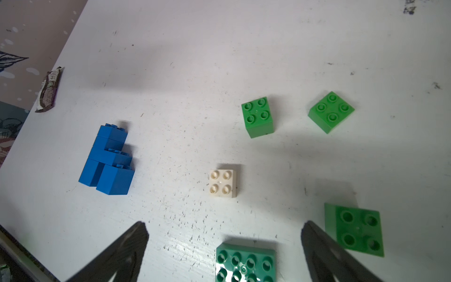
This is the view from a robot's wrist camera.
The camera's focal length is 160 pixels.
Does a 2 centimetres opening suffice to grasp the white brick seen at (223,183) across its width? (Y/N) N
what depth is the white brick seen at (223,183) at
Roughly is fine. 20 centimetres
